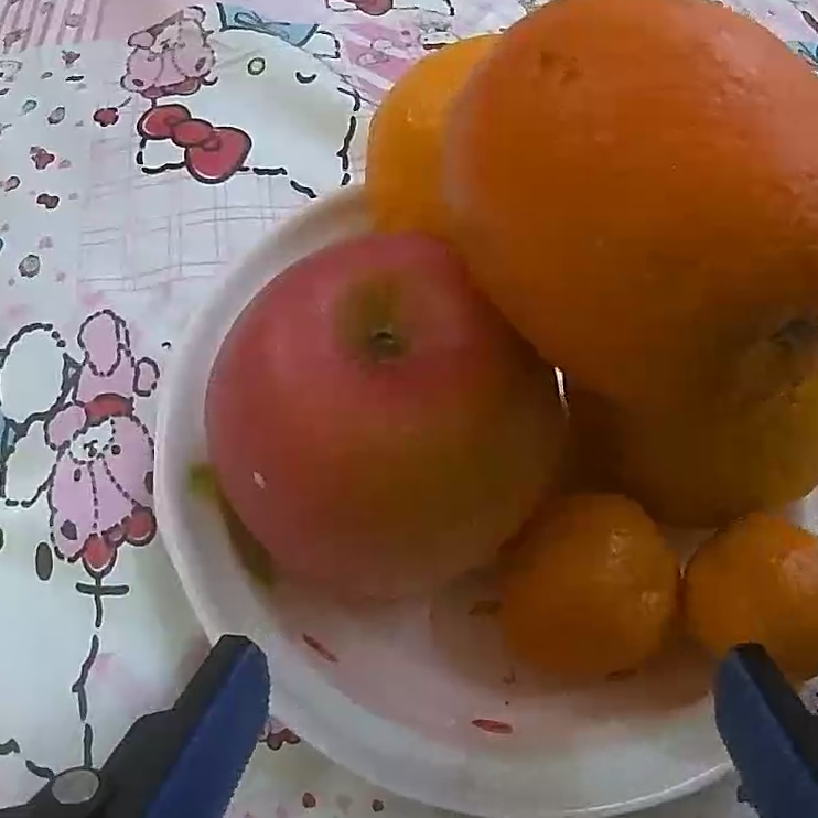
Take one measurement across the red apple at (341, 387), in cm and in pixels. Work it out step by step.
Physical size ≈ 7.5 cm
Edges: (260, 290), (487, 562)
Apparent size = √((487 − 260)² + (562 − 290)²) = 354 px
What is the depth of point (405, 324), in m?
0.127
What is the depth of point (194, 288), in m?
0.194
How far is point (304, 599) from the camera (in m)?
0.156
